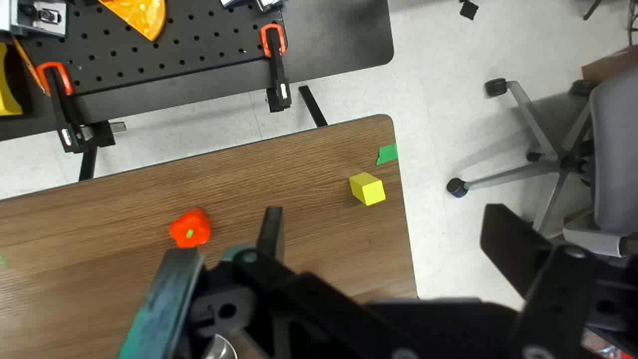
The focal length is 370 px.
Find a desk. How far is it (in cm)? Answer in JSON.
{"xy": [299, 179], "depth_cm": 53.5}
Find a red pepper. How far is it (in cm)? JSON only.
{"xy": [190, 228], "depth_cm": 44.4}
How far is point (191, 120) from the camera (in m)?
1.168
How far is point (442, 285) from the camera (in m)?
1.523
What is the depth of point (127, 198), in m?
0.492
